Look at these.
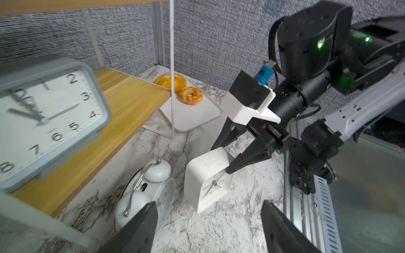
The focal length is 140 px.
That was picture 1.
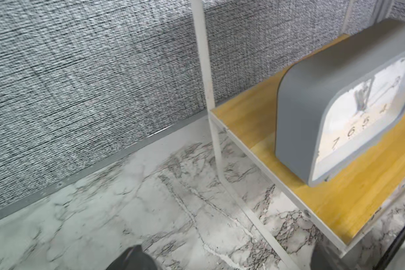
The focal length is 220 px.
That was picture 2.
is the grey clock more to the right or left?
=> right
